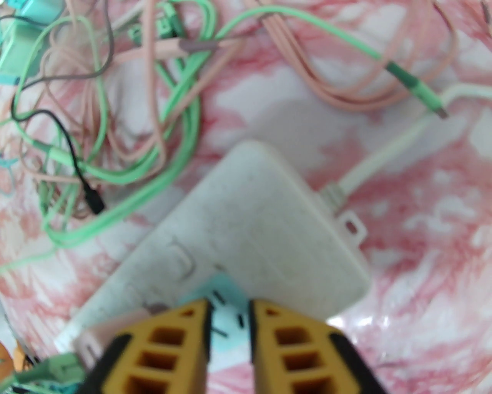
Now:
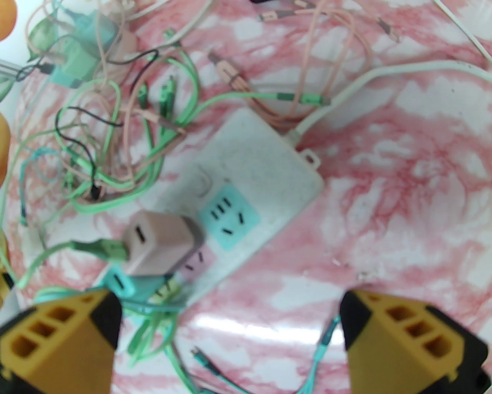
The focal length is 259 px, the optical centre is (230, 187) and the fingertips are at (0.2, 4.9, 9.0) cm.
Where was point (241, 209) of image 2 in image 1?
[241, 310]
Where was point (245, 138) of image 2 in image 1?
[252, 204]
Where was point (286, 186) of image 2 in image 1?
[316, 286]
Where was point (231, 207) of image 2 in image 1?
[226, 304]
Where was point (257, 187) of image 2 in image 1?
[269, 286]
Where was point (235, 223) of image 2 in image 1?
[231, 326]
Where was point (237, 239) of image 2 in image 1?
[235, 344]
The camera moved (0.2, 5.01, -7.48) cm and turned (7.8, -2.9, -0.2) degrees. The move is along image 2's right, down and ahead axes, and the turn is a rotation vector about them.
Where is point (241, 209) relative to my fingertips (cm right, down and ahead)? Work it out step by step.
In image 1: (241, 310)
Lens distortion: small
Without the rotation = (241, 310) rotated by (-7.8, 2.9, 0.2) degrees = (255, 357)
Parallax in y = 357 - 209 = 148 px
Pixels from centre = 357 - 187 = 170 px
Depth = (focal length * move down - pixels from centre * move ahead) / parallax = (259 * 5.01 - 170 * (-7.48)) / 148 = (1297.59 - (-1271.6)) / 148 = 2569.19 / 148 = 17.4 cm
Right of the camera = (x - centre x) * depth / focal length = (241 - 230) * 17.4 / 259 = 0.7 cm
Down from the camera = (y - centre y) * depth / focal length = (209 - 187) * 17.4 / 259 = 1.5 cm
From the fingertips = (right, down, depth) - fingertips = (0.7, 1.5, 17.4) - (0.2, 4.9, 9.0) = (0.5, -3.4, 8.4) cm
Between the fingers? no
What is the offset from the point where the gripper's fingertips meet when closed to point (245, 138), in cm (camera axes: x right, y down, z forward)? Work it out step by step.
In image 1: (252, 204)
Lens distortion: small
Without the rotation = (252, 204) rotated by (-7.8, 2.9, 0.2) degrees = (266, 240)
Parallax in y = 240 - 138 = 102 px
Pixels from centre = 240 - 187 = 53 px
Depth = (focal length * move down - pixels from centre * move ahead) / parallax = (259 * 5.01 - 53 * (-7.48)) / 102 = (1297.59 - (-396.44)) / 102 = 1694.03 / 102 = 16.6 cm
Right of the camera = (x - centre x) * depth / focal length = (245 - 230) * 16.6 / 259 = 1.0 cm
Down from the camera = (y - centre y) * depth / focal length = (138 - 187) * 16.6 / 259 = -3.1 cm
From the fingertips = (right, down, depth) - fingertips = (1.0, -3.1, 16.6) - (0.2, 4.9, 9.0) = (0.8, -8.0, 7.6) cm
Between the fingers? no
